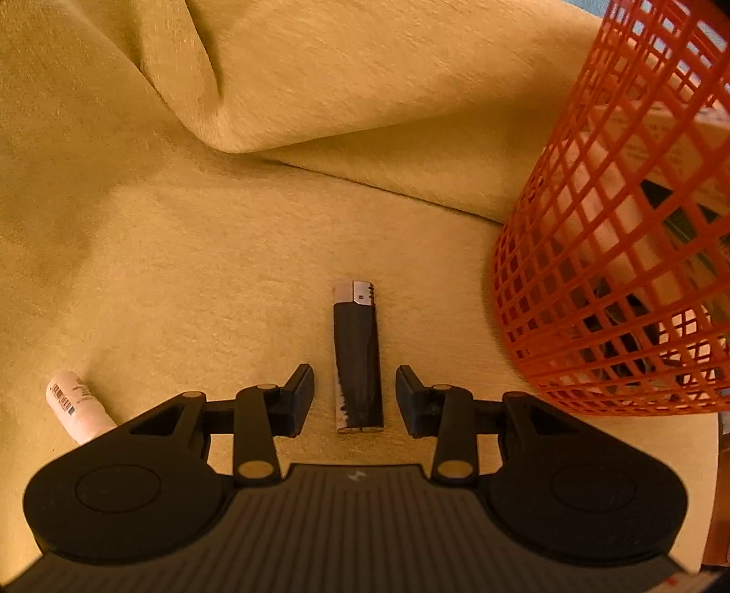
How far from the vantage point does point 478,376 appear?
18.1 cm

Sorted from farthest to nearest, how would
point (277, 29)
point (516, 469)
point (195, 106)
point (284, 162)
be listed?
1. point (284, 162)
2. point (195, 106)
3. point (277, 29)
4. point (516, 469)

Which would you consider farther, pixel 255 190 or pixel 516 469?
pixel 255 190

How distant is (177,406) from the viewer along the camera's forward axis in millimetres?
83

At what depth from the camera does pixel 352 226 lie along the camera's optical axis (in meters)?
0.224

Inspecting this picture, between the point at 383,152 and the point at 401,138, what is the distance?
0.054 feet

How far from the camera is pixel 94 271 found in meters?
0.183

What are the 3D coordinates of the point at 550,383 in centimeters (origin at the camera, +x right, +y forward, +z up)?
(9.4, 15.8, -4.3)

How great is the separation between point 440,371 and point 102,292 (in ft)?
0.736

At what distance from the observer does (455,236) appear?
22.9 centimetres

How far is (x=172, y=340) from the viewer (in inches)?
6.77

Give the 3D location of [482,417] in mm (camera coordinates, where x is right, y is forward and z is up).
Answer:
(33, 94, -35)

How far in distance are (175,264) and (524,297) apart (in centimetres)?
20.6

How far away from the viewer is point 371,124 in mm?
196

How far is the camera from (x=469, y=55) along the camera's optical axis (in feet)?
0.494

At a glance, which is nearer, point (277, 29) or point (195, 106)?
point (277, 29)

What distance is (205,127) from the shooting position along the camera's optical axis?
0.201 meters

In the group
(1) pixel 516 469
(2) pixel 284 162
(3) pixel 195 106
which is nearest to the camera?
(1) pixel 516 469

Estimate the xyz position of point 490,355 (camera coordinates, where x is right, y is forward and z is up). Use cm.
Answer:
(6.9, 18.7, -3.1)

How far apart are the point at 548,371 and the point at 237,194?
0.759 feet

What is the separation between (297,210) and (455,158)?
11.4 cm

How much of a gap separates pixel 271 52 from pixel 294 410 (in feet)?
0.670

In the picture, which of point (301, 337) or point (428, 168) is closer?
point (301, 337)
